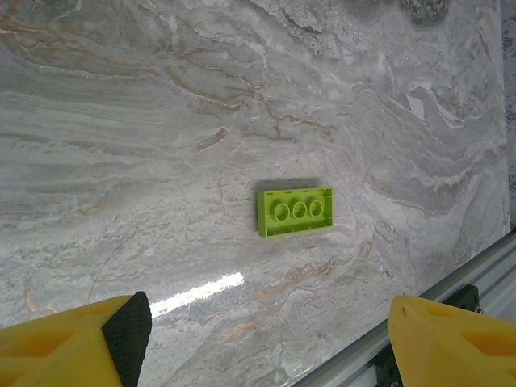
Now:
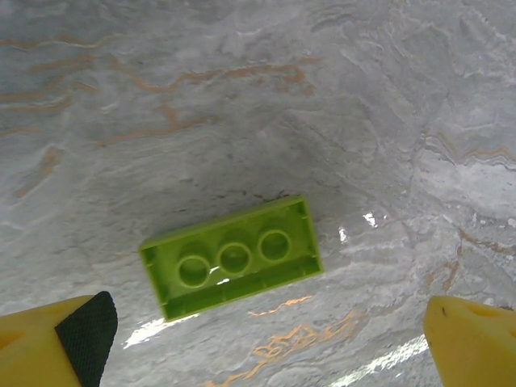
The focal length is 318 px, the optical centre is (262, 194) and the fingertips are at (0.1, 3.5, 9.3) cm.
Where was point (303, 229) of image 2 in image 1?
[325, 203]
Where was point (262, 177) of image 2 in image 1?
[308, 175]
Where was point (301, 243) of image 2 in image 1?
[325, 211]
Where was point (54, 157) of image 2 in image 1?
[222, 134]
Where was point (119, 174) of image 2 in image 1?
[249, 153]
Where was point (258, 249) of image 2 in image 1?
[310, 208]
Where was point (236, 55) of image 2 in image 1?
[308, 114]
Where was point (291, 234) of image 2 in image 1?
[322, 204]
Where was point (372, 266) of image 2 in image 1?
[341, 235]
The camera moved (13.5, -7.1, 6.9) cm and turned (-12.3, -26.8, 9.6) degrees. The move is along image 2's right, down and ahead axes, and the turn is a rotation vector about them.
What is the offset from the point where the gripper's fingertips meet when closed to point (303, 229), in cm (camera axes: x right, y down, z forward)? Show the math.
In image 1: (325, 203)
Lens distortion: small
Corrected for the turn = (325, 203) rotated by (12.3, 26.8, -9.6) degrees = (509, 98)
Disparity in x = 509 − 303 = 206 px
Pixels from centre = 509 − 262 = 247 px
Depth = (focal length × move right − pixels from centre × move ahead) / disparity = (318 × 13.5 − 247 × 6.9) / 206 = (4293 − 1704.3) / 206 = 2588.7 / 206 = 12.6 cm
Right of the camera = (x − centre x) × depth / focal length = (303 − 262) × 12.6 / 318 = 1.6 cm
Down from the camera = (y − centre y) × depth / focal length = (229 − 194) × 12.6 / 318 = 1.4 cm
From the fingertips = (right, down, depth) − fingertips = (1.6, 1.4, 12.6) − (0.1, 3.5, 9.3) = (1.5, -2.1, 3.3) cm
Between the fingers? no
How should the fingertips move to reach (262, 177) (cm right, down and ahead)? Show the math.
In image 1: (308, 175)
Lens distortion: small
Corrected for the turn = (308, 175) rotated by (12.3, 26.8, -9.6) degrees = (479, 67)
Disparity in x = 479 − 262 = 217 px
Pixels from centre = 479 − 262 = 217 px
Depth = (focal length × move right − pixels from centre × move ahead) / disparity = (318 × 13.5 − 217 × 6.9) / 217 = (4293 − 1497.3) / 217 = 2795.7 / 217 = 12.9 cm
Right of the camera = (x − centre x) × depth / focal length = (262 − 262) × 12.9 / 318 = 0.0 cm
Down from the camera = (y − centre y) × depth / focal length = (177 − 194) × 12.9 / 318 = -0.7 cm
From the fingertips = (right, down, depth) − fingertips = (0.0, -0.7, 12.9) − (0.1, 3.5, 9.3) = (-0.1, -4.2, 3.6) cm
Between the fingers? no
